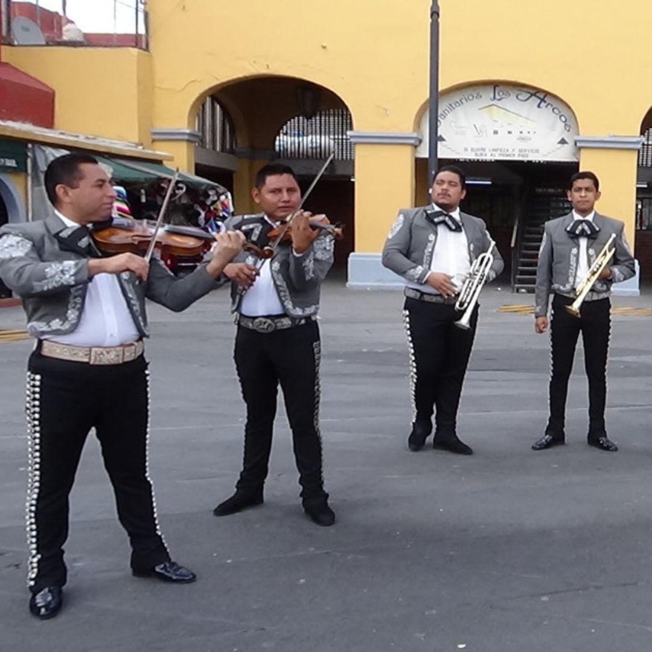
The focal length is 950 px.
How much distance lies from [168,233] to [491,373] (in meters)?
6.21

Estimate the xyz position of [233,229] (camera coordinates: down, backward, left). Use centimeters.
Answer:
(-47, -459, 45)

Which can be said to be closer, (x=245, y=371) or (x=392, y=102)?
(x=245, y=371)

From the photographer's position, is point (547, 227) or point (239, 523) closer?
point (239, 523)

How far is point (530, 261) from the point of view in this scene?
20.1 metres

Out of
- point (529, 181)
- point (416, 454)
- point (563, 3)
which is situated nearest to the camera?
point (416, 454)

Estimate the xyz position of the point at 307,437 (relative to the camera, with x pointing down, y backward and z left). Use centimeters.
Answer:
(59, -495, 10)

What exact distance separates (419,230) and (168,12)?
14.2 m

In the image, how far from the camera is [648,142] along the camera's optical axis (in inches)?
973

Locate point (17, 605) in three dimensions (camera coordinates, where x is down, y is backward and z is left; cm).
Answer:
(117, -396, 129)

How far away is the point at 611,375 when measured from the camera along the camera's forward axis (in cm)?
943

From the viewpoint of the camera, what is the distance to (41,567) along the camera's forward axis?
392cm

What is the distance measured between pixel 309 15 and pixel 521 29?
4102 mm

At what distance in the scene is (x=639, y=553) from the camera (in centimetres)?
456

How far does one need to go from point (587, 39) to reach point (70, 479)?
16.5 m

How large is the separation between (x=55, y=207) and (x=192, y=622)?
177 cm

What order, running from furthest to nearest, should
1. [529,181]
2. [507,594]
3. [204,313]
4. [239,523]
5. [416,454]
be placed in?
[529,181], [204,313], [416,454], [239,523], [507,594]

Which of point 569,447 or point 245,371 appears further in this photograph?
point 569,447

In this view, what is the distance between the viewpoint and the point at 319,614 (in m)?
3.89

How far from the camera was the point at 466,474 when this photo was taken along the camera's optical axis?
5852mm

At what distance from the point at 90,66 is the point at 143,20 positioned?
143cm

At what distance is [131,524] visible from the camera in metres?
4.13

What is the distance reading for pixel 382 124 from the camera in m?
18.6
